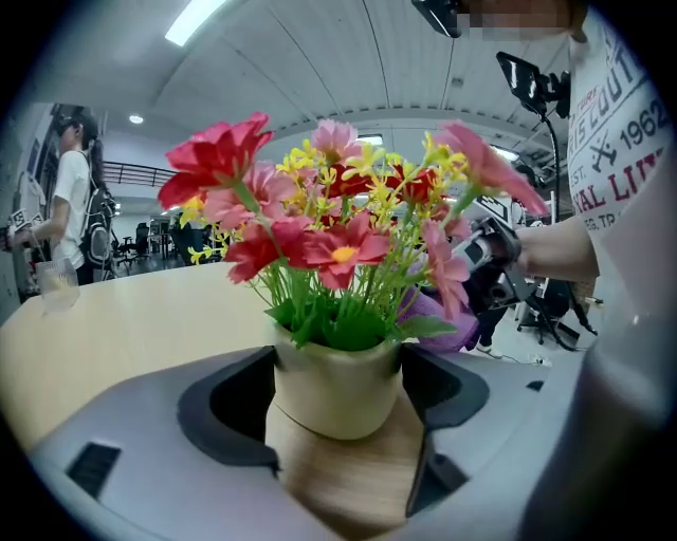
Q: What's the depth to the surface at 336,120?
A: approximately 2.02m
